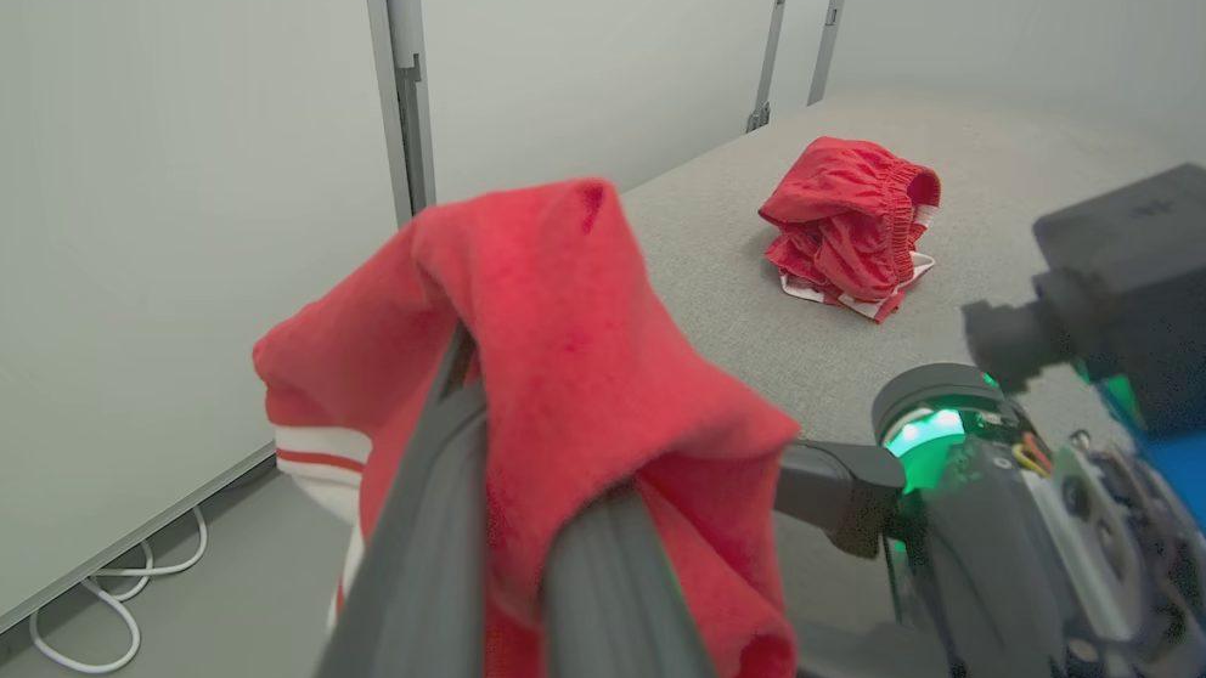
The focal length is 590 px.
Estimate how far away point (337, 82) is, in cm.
65.3
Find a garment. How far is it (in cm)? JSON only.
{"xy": [851, 203], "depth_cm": 43.3}
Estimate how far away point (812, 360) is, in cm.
43.2
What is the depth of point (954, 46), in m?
1.159
